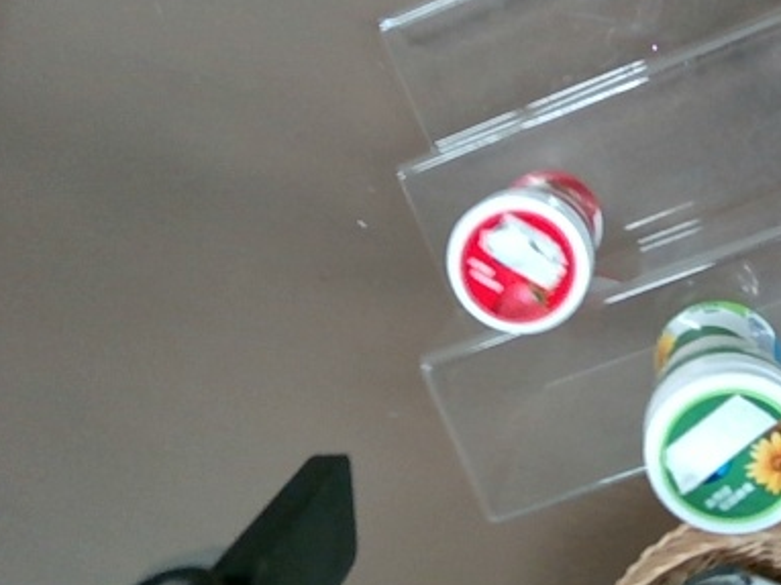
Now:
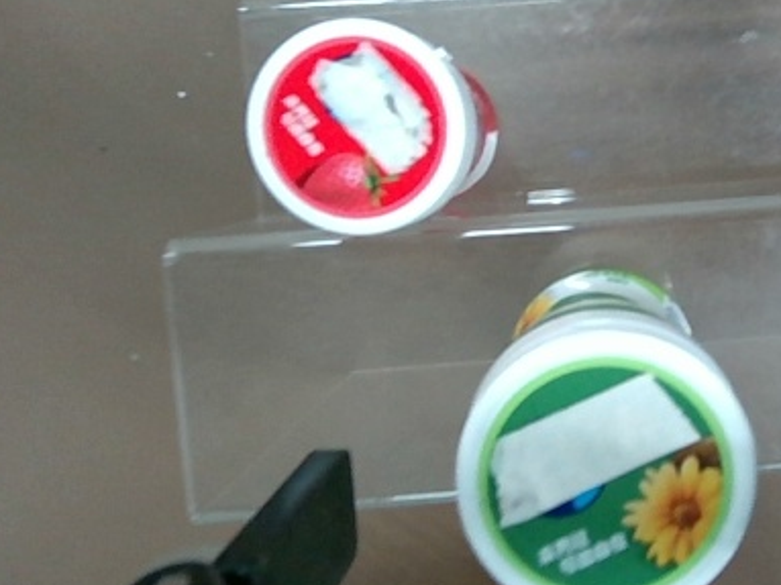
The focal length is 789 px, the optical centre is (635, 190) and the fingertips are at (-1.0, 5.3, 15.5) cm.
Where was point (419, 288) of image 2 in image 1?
[583, 343]
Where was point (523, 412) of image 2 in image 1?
[674, 432]
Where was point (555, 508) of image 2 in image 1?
[707, 478]
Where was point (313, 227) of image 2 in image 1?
[510, 333]
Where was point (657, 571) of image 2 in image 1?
[775, 497]
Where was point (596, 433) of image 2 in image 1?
[718, 433]
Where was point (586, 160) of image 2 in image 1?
[671, 205]
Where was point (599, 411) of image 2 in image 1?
[716, 421]
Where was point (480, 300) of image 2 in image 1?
[626, 341]
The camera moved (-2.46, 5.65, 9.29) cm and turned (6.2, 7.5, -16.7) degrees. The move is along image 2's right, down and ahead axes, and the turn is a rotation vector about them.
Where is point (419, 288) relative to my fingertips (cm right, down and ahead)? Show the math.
In image 1: (583, 343)
Lens distortion: small
With the camera's turn undone = (583, 343) rotated by (-6.2, -7.5, 16.7) degrees = (419, 399)
Shift in y = 399 - 288 = 111 px
Pixels from centre = 399 - 190 = 209 px
Depth = (focal length * move down - pixels from centre * move ahead) / shift = (789 * 5.65 - 209 * 9.29) / 111 = (4457.85 - 1941.61) / 111 = 2516.24 / 111 = 22.7 cm
Right of the camera = (x - centre x) * depth / focal length = (419 - 635) * 22.7 / 789 = -6.2 cm
Down from the camera = (y - centre y) * depth / focal length = (288 - 190) * 22.7 / 789 = 2.8 cm
Offset = (right, down, depth) - fingertips = (-6.2, 2.8, 22.7) - (-1.0, 5.3, 15.5) = (-5.2, -2.5, 7.2) cm
Is that point where the fingertips would close? no
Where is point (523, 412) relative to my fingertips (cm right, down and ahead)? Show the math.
In image 1: (674, 432)
Lens distortion: small
With the camera's turn undone = (674, 432) rotated by (-6.2, -7.5, 16.7) degrees = (484, 516)
Shift in y = 516 - 412 = 104 px
Pixels from centre = 516 - 190 = 326 px
Depth = (focal length * move down - pixels from centre * move ahead) / shift = (789 * 5.65 - 326 * 9.29) / 104 = (4457.85 - 3028.54) / 104 = 1429.31 / 104 = 13.7 cm
Right of the camera = (x - centre x) * depth / focal length = (523 - 635) * 13.7 / 789 = -1.9 cm
Down from the camera = (y - centre y) * depth / focal length = (412 - 190) * 13.7 / 789 = 3.9 cm
Offset = (right, down, depth) - fingertips = (-1.9, 3.9, 13.7) - (-1.0, 5.3, 15.5) = (-0.9, -1.4, -1.8) cm
Is that point where the fingertips would close? maybe
